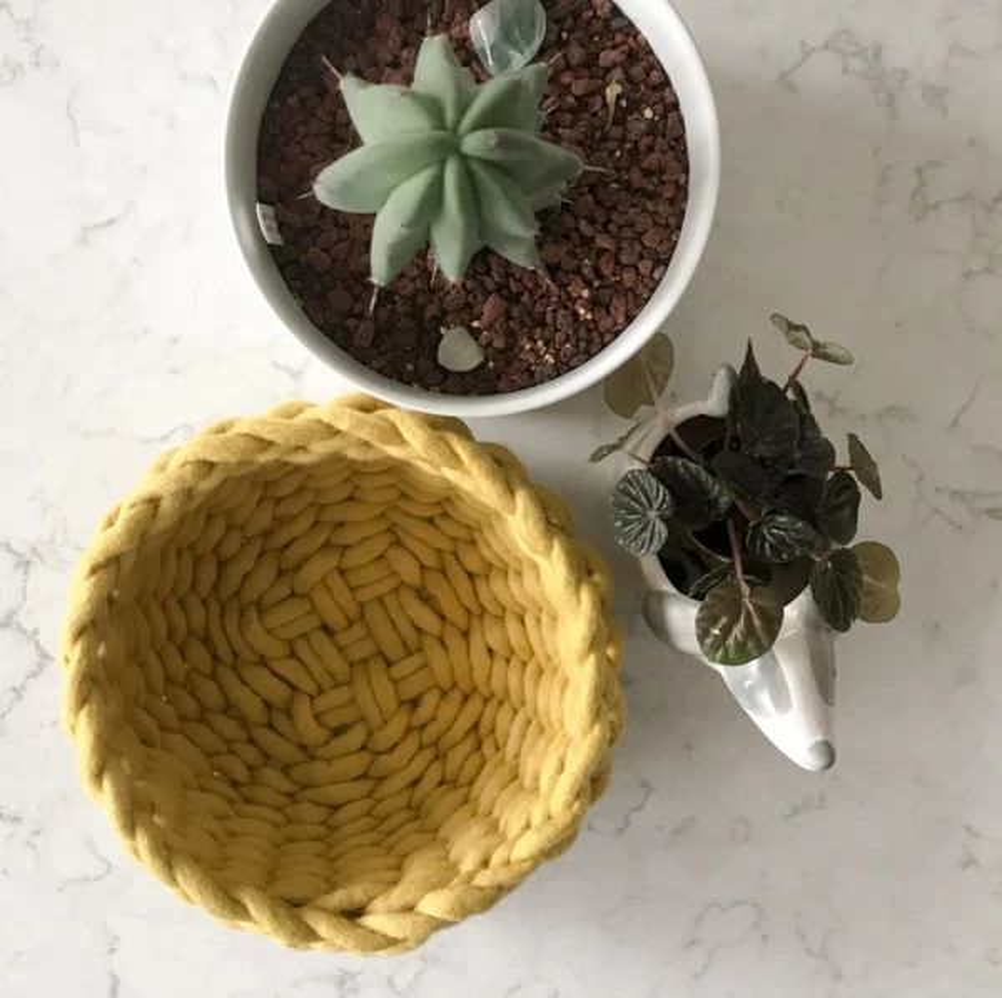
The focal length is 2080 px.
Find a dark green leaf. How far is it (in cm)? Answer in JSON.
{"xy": [764, 414], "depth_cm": 64.0}
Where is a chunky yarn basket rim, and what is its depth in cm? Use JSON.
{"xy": [306, 451], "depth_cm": 67.4}
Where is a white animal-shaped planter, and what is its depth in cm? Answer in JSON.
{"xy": [795, 650], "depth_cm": 66.0}
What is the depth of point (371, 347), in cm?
67.6
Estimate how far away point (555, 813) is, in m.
0.66
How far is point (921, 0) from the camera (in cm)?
74.3
